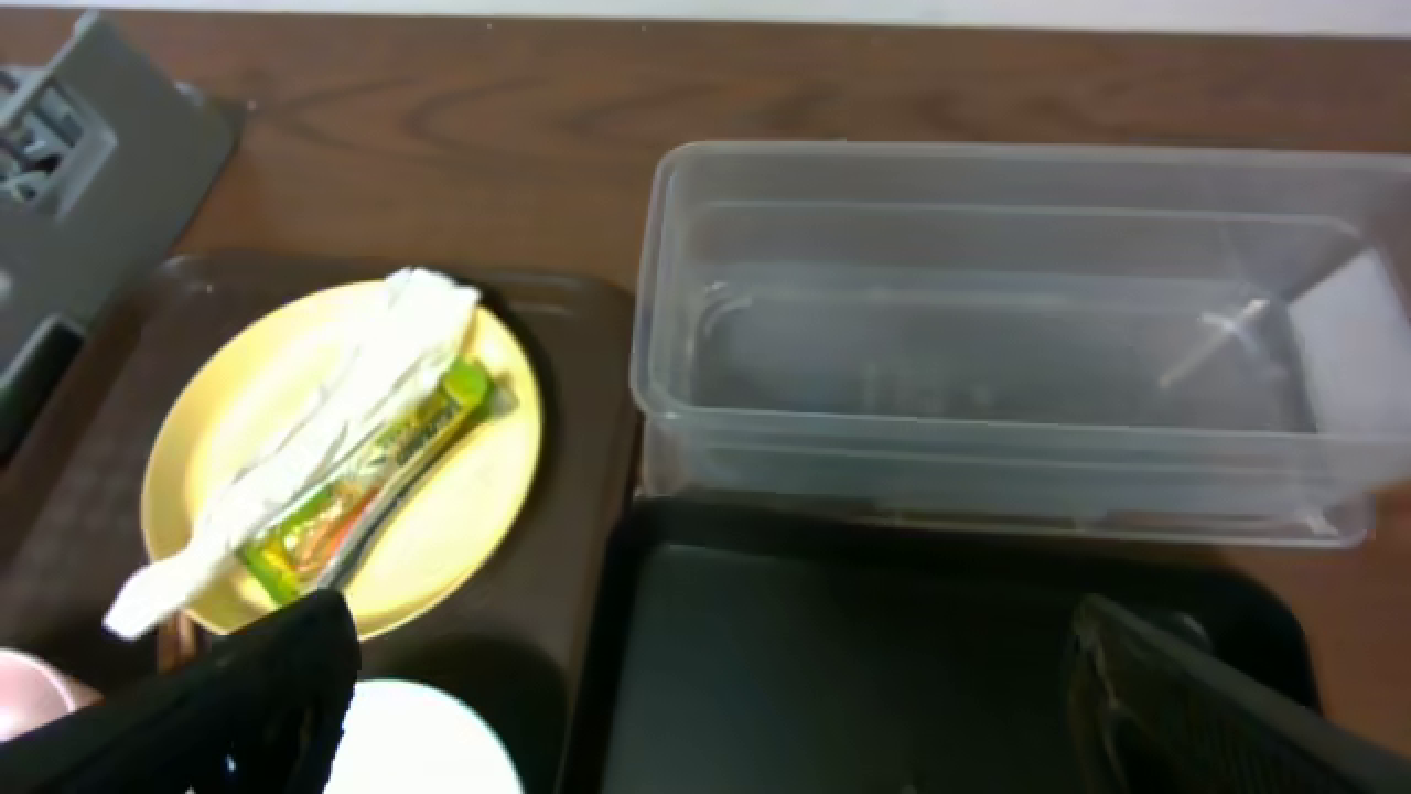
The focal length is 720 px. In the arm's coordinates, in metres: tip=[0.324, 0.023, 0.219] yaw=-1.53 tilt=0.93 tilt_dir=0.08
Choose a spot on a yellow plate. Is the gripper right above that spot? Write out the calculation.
Yellow plate: at (252, 384)
Where the gripper would land: (728, 745)
Gap right in the picture ≈ -0.239 m
Gap up in the picture ≈ 0.161 m
Picture right, in the arm's axes = (cos(yaw), sin(yaw)) = (cos(-1.53), sin(-1.53)) = (0.041, -0.999)
Picture up, in the arm's axes = (-sin(yaw), cos(yaw)) = (0.999, 0.041)
Move = gap right · picture right + gap up · picture up = -0.239 · (0.041, -0.999) + 0.161 · (0.999, 0.041) = (0.151, 0.245) m
Goal = tip + move = (0.324, 0.023) + (0.151, 0.245) = (0.475, 0.268) m
Length of the move = √(0.151² + 0.245²) = 0.288 m
Lined up (within 0.02 m)? 0.288 ≥ 0.02, so no
